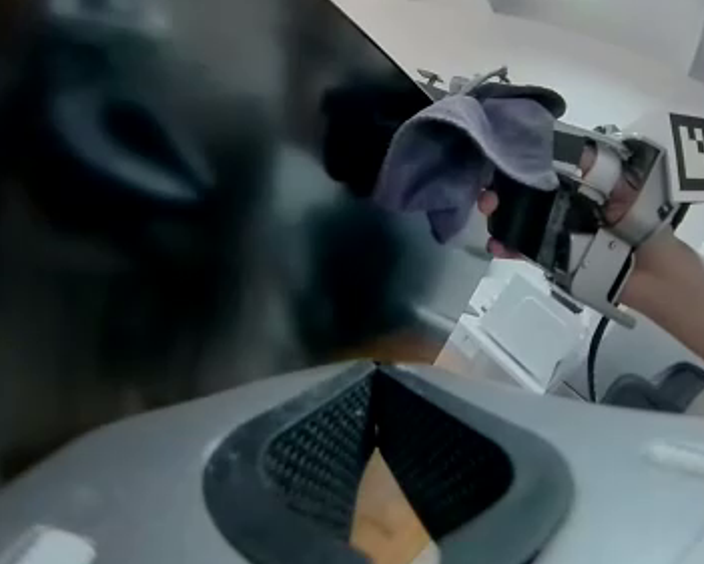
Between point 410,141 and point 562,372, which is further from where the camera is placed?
point 562,372

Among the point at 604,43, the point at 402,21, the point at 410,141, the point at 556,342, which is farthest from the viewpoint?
the point at 402,21

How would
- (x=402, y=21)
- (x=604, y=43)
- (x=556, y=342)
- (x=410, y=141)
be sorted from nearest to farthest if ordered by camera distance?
(x=410, y=141) → (x=556, y=342) → (x=604, y=43) → (x=402, y=21)

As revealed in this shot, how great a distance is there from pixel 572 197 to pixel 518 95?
0.279 ft

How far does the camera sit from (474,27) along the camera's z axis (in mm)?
2029

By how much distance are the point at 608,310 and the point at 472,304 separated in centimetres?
111.0

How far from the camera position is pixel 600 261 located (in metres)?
0.168

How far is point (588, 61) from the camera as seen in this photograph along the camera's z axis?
148.0 cm

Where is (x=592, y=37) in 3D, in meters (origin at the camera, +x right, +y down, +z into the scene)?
(1.860, -1.779, 1.419)

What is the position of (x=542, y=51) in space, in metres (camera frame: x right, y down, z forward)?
(1.530, -1.773, 1.689)

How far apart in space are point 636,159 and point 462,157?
125 mm

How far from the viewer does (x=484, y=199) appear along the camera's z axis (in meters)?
0.211

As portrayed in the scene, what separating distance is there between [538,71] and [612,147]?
8.363 ft

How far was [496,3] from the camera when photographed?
1.805 m

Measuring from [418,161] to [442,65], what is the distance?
2.976 m

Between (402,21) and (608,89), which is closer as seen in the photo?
(608,89)

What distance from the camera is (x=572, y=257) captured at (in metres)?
0.176

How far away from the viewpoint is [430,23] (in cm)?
231.9

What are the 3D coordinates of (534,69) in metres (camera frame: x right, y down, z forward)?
(1.448, -1.617, 1.754)

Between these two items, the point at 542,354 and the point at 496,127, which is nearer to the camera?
the point at 496,127

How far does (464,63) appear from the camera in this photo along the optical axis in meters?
2.128

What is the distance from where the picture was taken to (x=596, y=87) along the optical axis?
4.868ft

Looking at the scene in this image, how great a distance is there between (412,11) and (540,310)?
3420 mm
